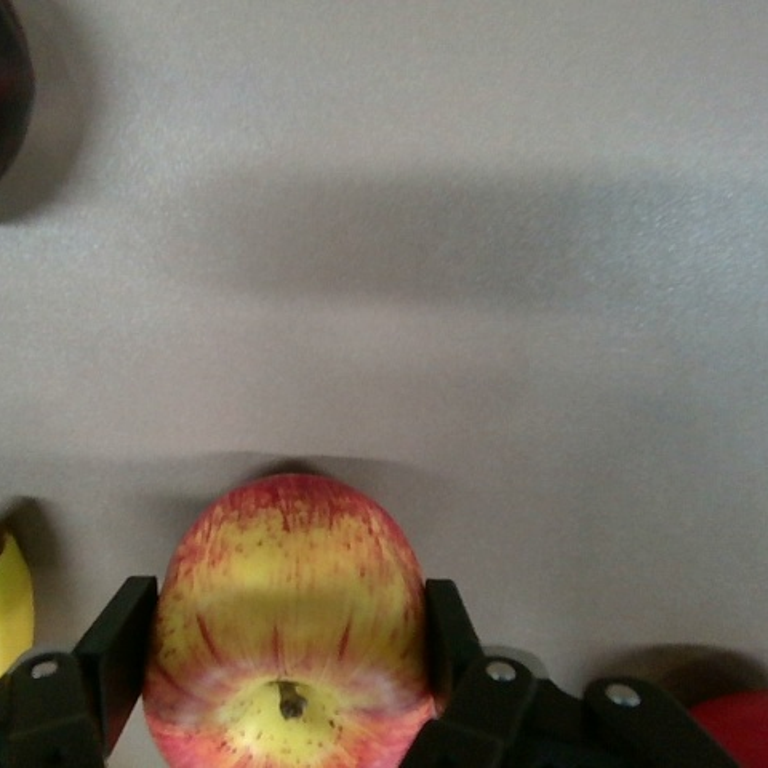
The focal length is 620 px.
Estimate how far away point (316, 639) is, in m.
0.127
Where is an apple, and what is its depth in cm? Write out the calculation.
Pixel: (288, 647)
Edges: (154, 620), (424, 620)
Apparent size = 424 − 154 = 270 px
Actual size ≈ 6.0 cm
Depth = focal length × actual size ÷ apparent size = 620 × 6.0 ÷ 270 = 13.8 cm
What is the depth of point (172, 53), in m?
0.151
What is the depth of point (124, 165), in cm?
15.8
